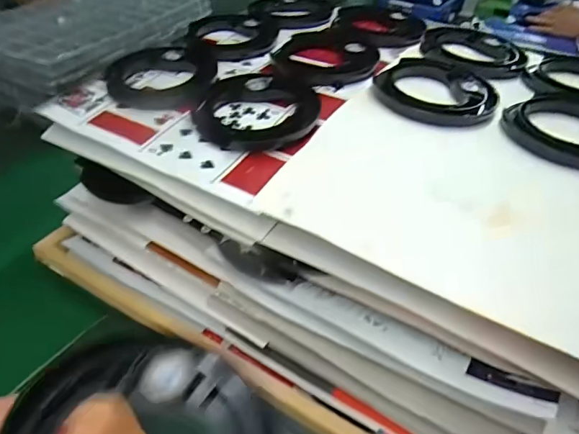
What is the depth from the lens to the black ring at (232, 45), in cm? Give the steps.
Opposite edges: (186, 36), (278, 36)
Real span across the line of sight ≈ 12.5 cm
Span in the image = 278 - 186 = 92 px
Focal length ≈ 420 px
Depth = focal length · real span / span in the image = 420 · 12.5 / 92 = 57.1 cm
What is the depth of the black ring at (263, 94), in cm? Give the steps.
Opposite edges: (191, 112), (319, 112)
Real span across the line of sight ≈ 13.6 cm
Span in the image = 319 - 191 = 128 px
Depth = focal length · real span / span in the image = 420 · 13.6 / 128 = 44.6 cm
